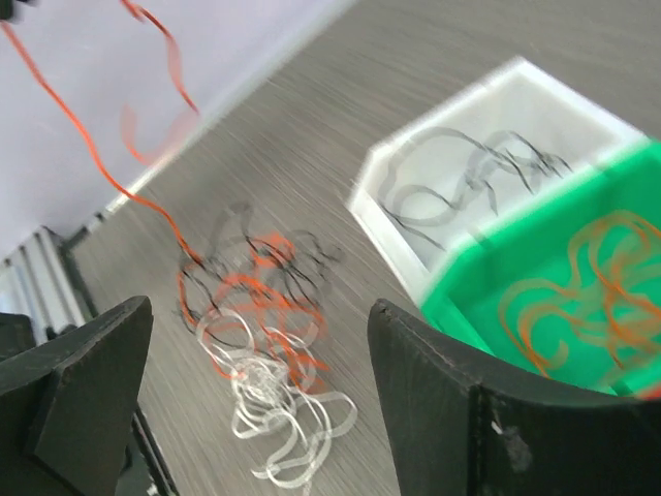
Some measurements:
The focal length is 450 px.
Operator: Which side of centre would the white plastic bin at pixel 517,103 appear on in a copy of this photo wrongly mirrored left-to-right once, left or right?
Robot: left
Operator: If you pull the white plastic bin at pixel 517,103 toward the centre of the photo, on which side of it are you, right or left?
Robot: left
